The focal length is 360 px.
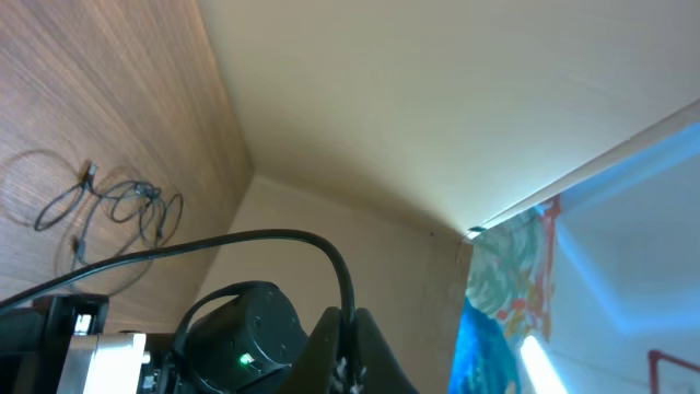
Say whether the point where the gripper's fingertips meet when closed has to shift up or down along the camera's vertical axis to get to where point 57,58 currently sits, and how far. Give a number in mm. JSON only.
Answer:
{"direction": "up", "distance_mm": 181}

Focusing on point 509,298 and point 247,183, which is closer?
point 247,183

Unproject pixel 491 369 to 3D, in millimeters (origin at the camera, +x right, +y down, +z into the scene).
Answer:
(1019, 1239, 2547)

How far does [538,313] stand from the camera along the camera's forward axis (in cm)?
282.7

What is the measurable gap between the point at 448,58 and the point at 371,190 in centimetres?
53.4

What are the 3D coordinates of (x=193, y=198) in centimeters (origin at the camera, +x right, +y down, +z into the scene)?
(-35.6, 0.1, 79.8)

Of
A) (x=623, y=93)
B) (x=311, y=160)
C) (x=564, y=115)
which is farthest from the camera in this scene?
(x=311, y=160)

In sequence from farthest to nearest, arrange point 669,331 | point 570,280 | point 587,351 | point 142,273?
point 570,280 → point 587,351 → point 669,331 → point 142,273

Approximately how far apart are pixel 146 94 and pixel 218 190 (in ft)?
1.397

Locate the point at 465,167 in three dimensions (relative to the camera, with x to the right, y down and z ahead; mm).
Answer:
(249, -65, 771)

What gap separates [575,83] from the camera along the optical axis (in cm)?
49.4

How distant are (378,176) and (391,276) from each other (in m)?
0.353

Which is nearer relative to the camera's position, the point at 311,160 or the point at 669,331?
the point at 311,160

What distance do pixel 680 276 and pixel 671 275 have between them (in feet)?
0.175

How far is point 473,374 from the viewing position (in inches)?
99.11

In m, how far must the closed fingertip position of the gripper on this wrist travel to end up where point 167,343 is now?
0.206

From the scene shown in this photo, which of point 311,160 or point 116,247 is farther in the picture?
point 311,160

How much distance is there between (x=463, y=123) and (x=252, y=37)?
40.3cm

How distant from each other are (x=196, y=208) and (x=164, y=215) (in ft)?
0.444

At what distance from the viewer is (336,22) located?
53.0 cm

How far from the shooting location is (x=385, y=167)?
34.57 inches

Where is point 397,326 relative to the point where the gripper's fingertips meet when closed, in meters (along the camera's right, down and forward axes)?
(0.141, 0.351, 0.963)

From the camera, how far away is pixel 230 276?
1067 millimetres

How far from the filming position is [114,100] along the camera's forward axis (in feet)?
1.534

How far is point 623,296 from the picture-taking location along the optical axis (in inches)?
101.77

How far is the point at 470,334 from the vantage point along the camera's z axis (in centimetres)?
262.8

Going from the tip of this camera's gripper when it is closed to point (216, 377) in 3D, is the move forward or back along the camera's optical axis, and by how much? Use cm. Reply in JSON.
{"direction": "forward", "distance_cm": 13.3}
